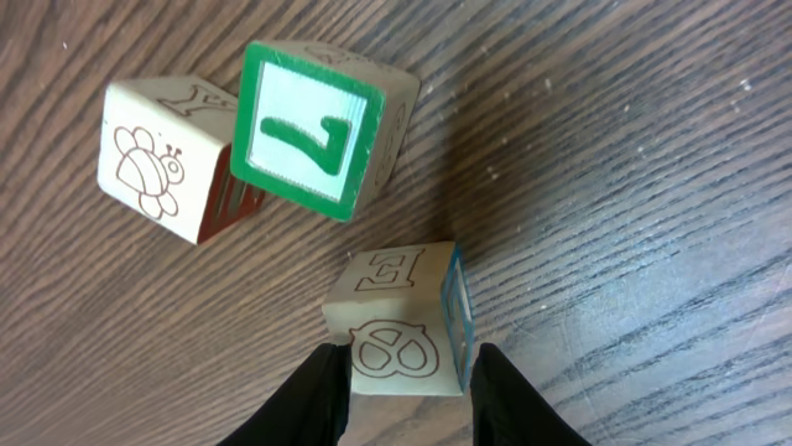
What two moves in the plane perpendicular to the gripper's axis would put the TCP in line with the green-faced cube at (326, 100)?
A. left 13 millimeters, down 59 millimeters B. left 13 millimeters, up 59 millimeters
B

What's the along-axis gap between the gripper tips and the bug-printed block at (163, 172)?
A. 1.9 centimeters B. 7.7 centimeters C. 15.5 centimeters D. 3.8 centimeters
A

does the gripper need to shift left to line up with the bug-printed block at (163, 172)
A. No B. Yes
B

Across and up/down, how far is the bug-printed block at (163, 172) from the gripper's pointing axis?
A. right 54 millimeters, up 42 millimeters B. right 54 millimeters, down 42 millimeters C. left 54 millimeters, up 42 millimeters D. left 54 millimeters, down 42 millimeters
C

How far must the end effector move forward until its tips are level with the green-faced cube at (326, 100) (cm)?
0.9 centimeters

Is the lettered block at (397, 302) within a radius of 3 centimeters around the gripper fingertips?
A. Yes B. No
A

